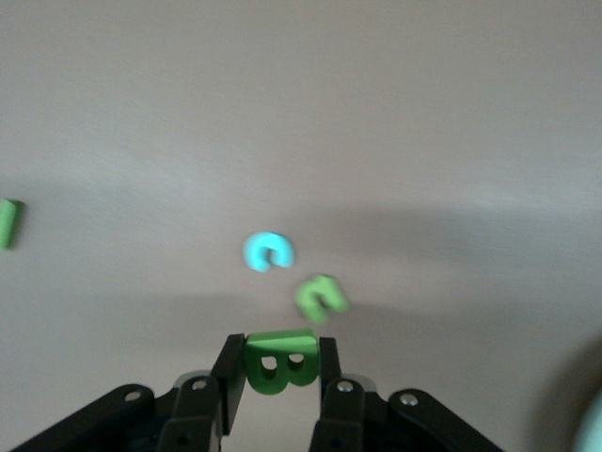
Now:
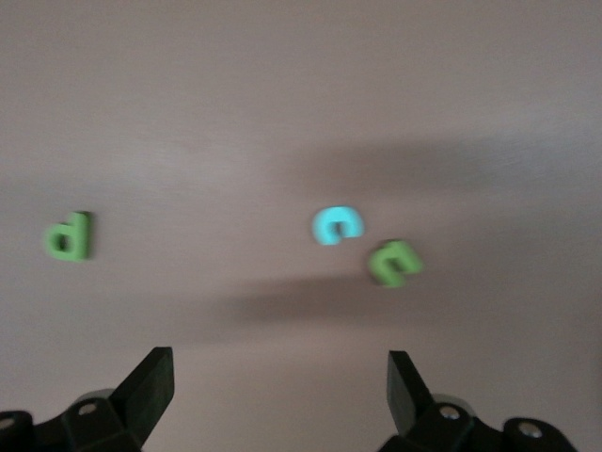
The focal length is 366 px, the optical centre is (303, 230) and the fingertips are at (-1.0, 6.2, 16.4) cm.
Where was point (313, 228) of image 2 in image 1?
[245, 250]
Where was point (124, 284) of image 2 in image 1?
[42, 280]
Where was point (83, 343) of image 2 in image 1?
out of view
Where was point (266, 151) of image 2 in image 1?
[212, 168]
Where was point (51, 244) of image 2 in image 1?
out of view
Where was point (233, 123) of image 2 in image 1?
[184, 138]
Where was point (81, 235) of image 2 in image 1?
[6, 224]
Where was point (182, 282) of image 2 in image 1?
[104, 285]
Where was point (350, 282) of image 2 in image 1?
[275, 310]
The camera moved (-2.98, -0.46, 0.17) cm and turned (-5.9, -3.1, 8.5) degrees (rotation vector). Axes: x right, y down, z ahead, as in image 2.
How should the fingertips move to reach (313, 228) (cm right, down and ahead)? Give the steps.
In image 1: (245, 250)
Lens distortion: small
Corrected for the turn = (245, 250) rotated by (5.9, 3.1, -8.5) degrees = (266, 219)
Disparity in x = 266 − 313 = -47 px
Pixels from centre = 266 − 303 = -37 px
Depth = (focal length × move right − pixels from centre × move ahead) / disparity = (366 × (-2.98) − (-37) × 0.17) / (-47) = (-1090.68 − (-6.29)) / (-47) = -1084.39 / (-47) = 23.1 cm
Right of the camera = (x − centre x) × depth / focal length = (313 − 303) × 23.1 / 366 = 0.6 cm
Down from the camera = (y − centre y) × depth / focal length = (228 − 230) × 23.1 / 366 = -0.1 cm
From the fingertips = (right, down, depth) − fingertips = (0.6, -0.1, 23.1) − (-1.0, 6.2, 16.4) = (1.6, -6.3, 6.7) cm
Would the fingertips close on that exact spot? no
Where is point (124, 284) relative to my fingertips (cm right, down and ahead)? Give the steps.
In image 1: (42, 280)
Lens distortion: small
Corrected for the turn = (42, 280) rotated by (5.9, 3.1, -8.5) degrees = (81, 276)
Disparity in x = 81 − 124 = -43 px
Pixels from centre = 81 − 303 = -222 px
Depth = (focal length × move right − pixels from centre × move ahead) / disparity = (366 × (-2.98) − (-222) × 0.17) / (-43) = (-1090.68 − (-37.74)) / (-43) = -1052.94 / (-43) = 24.5 cm
Right of the camera ≈ -12.1 cm
Down from the camera ≈ 3.7 cm
From the fingertips = (right, down, depth) − fingertips = (-12.1, 3.7, 24.5) − (-1.0, 6.2, 16.4) = (-11.1, -2.5, 8.1) cm
Would the fingertips close on that exact spot? no
